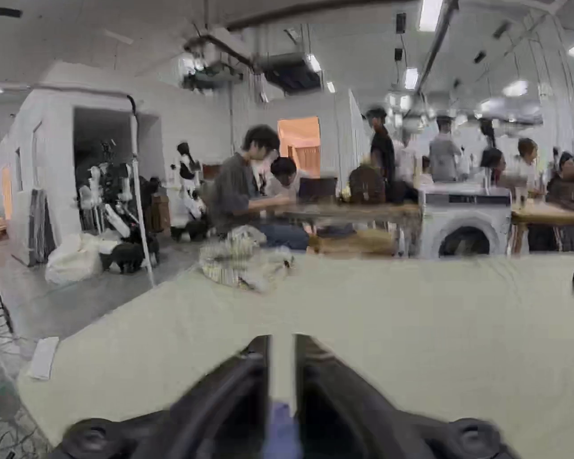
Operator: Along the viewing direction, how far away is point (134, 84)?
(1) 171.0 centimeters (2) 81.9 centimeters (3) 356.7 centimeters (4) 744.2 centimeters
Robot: 3
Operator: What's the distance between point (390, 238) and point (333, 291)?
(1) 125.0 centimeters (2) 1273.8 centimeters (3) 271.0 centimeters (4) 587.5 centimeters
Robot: 1
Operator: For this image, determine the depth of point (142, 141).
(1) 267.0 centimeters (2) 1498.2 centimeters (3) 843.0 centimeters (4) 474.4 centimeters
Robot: 4
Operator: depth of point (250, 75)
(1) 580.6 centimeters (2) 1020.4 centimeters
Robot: 1
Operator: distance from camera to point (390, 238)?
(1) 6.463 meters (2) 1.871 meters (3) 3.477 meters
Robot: 2
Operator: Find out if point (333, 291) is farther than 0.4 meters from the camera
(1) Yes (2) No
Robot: 1
